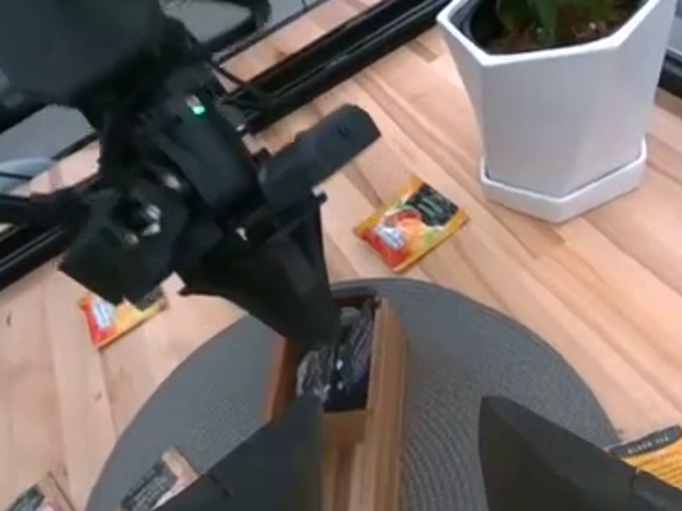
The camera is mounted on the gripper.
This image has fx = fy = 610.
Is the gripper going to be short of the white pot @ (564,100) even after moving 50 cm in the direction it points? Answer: nope
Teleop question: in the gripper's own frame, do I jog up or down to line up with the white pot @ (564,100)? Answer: up
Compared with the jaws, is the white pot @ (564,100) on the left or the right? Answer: right
